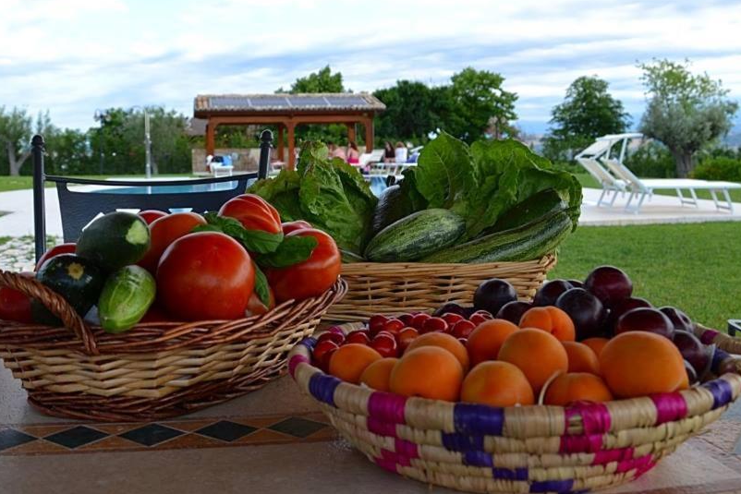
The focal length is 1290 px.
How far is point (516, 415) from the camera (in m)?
0.83
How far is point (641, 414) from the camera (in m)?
0.84
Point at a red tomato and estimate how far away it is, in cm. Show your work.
Pixel: (206, 277)
Edges: (157, 275), (255, 279)
Size in pixels = √((255 - 157)² + (279 - 275)²) = 98 px
Real size ≈ 7.8 cm
Distance from the camera = focal length · real size / size in pixels = 1290 · 7.8 / 98 = 102.7 cm
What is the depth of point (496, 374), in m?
0.86
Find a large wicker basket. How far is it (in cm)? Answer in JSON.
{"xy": [528, 431], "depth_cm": 83.3}
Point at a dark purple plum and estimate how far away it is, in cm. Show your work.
Pixel: (645, 321)
Edges: (617, 319), (672, 324)
Size in pixels = √((672 - 617)² + (324 - 319)²) = 55 px
Real size ≈ 4.1 cm
Distance from the camera = focal length · real size / size in pixels = 1290 · 4.1 / 55 = 96.2 cm
